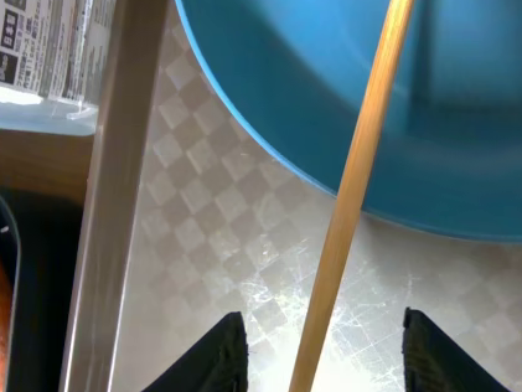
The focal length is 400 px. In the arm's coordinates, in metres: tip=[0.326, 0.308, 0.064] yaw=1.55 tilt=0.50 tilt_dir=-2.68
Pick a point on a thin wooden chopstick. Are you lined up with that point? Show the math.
Thin wooden chopstick: pixel (342, 223)
Where the gripper would land: (359, 285)
Error right in the image ~ 0.004 m
Error up in the image ~ 0.028 m
Image right, in the arm's axes = (cos(yaw), sin(yaw)) = (cos(1.55), sin(1.55)) = (0.021, 1.000)
Image up, in the arm's axes = (-sin(yaw), cos(yaw)) = (-1.000, 0.021)
Move = error right * image right + error up * image up = 0.004 * (0.021, 1.000) + 0.028 * (-1.000, 0.021) = (-0.028, 0.005) m
New position = tip + move = (0.326, 0.308) + (-0.028, 0.005) = (0.298, 0.313) m
Length of the move = sqrt((-0.028)**2 + 0.005**2) = 0.028 m
Lined up (within 0.02 m)? 0.028 >= 0.02, so no
